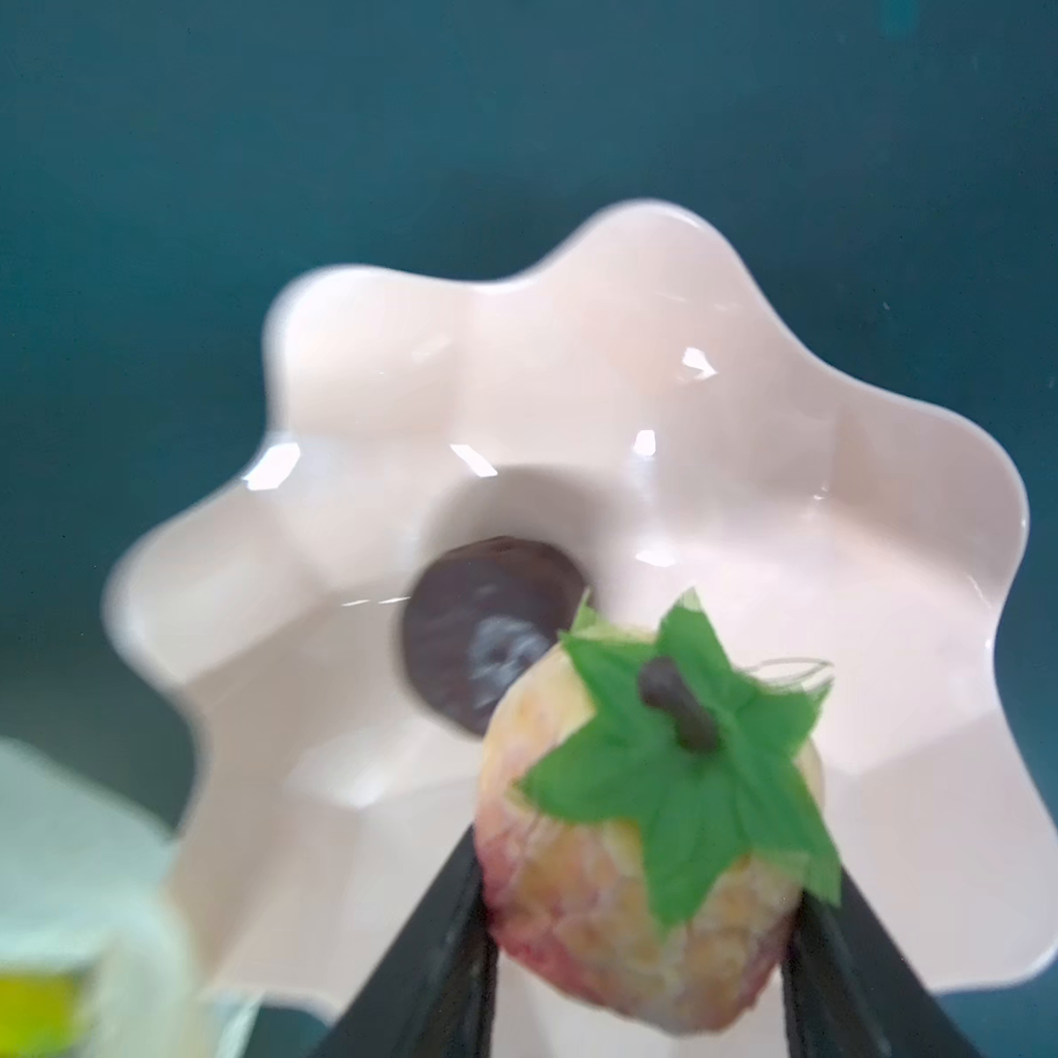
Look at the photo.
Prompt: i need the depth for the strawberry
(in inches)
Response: 2.6 inches

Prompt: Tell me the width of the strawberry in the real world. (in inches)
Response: 1.7 inches

